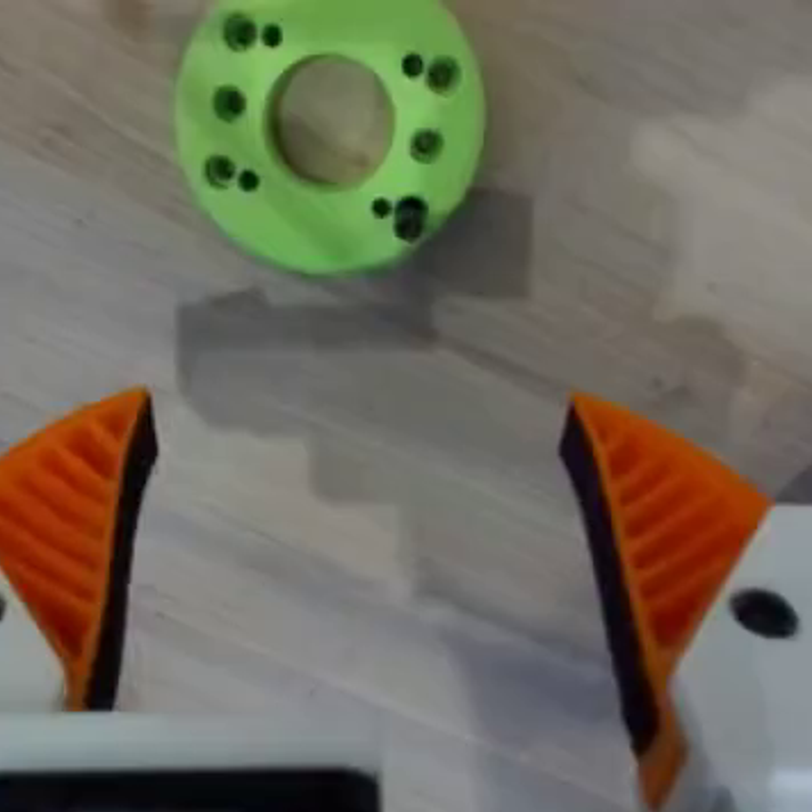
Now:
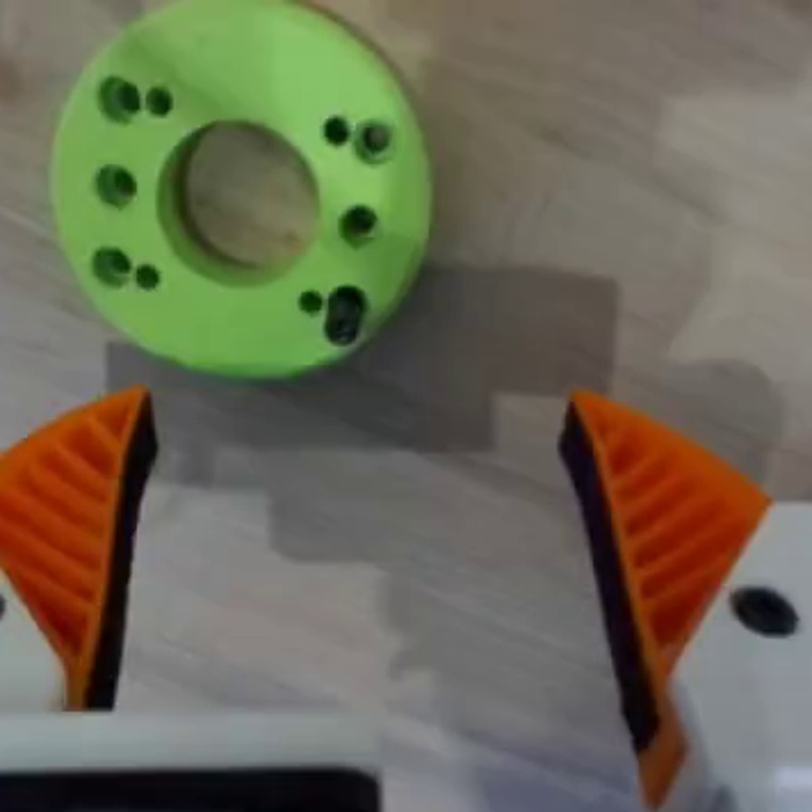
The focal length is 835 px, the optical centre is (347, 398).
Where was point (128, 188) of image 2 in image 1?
[239, 106]
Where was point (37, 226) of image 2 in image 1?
[151, 142]
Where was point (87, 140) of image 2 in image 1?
[209, 63]
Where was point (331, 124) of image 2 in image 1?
[408, 59]
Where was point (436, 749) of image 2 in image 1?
[456, 629]
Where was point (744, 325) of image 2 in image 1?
[733, 249]
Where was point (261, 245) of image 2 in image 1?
[337, 164]
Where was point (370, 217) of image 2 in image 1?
[434, 139]
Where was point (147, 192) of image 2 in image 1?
[254, 110]
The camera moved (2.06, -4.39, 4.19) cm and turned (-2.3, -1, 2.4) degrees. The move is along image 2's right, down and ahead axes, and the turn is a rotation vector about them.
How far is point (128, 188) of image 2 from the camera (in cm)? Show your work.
Match in image 1: (239, 106)
Lens distortion: small
Without the rotation = (239, 106) rotated by (2.3, 1, -2.4) degrees = (239, 73)
Disparity in y = 73 - 188 = -115 px
Pixels from centre = 73 - 398 = -325 px
Depth = (focal length * move down - pixels from centre * move ahead) / disparity = (835 * (-4.39) - (-325) * 4.19) / (-115) = (-3665.65 - (-1361.75)) / (-115) = -2303.9 / (-115) = 20.0 cm
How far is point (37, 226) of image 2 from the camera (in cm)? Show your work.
Match in image 1: (151, 142)
Lens distortion: small
Without the rotation = (151, 142) rotated by (2.3, 1, -2.4) degrees = (153, 114)
Disparity in x = 153 - 37 = 116 px
Pixels from centre = 153 - 347 = -194 px
Depth = (focal length * move right - pixels from centre * move ahead) / disparity = (835 * 2.06 - (-194) * 4.19) / 116 = (1720.1 - (-812.86)) / 116 = 2532.96 / 116 = 21.8 cm
